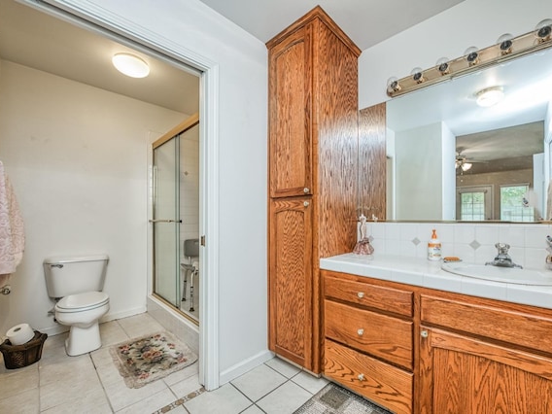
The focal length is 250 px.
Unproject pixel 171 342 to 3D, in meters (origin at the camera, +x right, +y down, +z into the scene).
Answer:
(-0.89, 1.16, 2.18)

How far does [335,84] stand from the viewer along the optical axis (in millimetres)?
1738

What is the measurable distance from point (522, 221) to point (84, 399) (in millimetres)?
2703

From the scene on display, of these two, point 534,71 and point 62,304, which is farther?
point 62,304

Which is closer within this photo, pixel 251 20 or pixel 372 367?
pixel 372 367

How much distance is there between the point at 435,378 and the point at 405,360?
13cm

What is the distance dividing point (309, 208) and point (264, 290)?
2.41 feet

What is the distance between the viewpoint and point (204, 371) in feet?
5.18

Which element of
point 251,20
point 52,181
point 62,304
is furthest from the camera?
point 52,181

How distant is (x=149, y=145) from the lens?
9.64ft

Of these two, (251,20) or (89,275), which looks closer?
(251,20)

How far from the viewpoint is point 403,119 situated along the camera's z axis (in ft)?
5.75

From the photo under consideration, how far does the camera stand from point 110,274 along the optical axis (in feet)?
8.83

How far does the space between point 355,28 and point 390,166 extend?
1002 mm

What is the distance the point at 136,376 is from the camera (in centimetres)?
172

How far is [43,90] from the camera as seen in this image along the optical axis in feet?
7.79

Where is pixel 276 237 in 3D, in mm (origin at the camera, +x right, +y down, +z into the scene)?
(11, 225, 1824)

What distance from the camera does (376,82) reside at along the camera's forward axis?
1.87 m

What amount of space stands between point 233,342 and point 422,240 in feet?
4.73

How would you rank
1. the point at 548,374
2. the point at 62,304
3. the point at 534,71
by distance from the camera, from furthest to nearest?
the point at 62,304, the point at 534,71, the point at 548,374

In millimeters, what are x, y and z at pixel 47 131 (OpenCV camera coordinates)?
(-2081, -689, 2385)

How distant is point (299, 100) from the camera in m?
1.66

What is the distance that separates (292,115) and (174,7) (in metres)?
0.90
